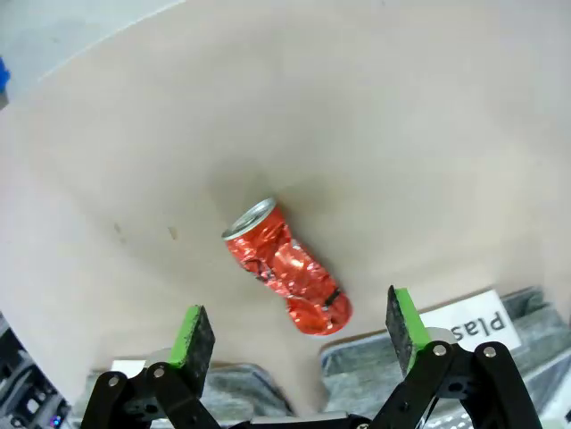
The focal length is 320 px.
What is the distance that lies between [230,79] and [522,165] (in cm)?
27.2

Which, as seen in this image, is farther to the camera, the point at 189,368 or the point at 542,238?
the point at 542,238

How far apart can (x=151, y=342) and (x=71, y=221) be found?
0.16 metres

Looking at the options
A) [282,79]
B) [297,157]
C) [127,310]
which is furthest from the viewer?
[127,310]

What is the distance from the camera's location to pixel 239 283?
29.9 cm

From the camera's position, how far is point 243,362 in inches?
13.33

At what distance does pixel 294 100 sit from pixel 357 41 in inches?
2.69

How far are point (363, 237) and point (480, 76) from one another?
17.6cm

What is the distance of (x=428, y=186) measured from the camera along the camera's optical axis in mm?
258

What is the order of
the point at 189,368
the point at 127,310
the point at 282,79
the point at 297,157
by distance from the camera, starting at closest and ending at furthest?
the point at 189,368
the point at 282,79
the point at 297,157
the point at 127,310

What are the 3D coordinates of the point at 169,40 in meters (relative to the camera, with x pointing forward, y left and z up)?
(0.222, 0.094, 0.143)

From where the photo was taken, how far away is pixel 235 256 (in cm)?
23.8

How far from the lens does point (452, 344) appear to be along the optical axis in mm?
97

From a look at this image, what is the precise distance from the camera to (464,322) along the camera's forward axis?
0.28m

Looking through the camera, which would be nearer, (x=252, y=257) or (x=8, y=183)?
(x=252, y=257)

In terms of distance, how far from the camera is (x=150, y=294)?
30.8cm

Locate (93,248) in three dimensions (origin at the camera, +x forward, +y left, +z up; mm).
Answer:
(292, 198, -29)

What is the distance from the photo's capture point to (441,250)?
28.0 cm

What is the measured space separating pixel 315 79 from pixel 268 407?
32.0 cm

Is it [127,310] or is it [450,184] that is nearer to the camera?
[450,184]

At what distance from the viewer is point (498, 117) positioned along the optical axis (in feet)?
0.76

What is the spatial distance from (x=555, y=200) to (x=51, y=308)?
0.60 m

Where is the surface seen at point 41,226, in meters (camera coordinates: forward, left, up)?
(0.286, 0.270, -0.008)
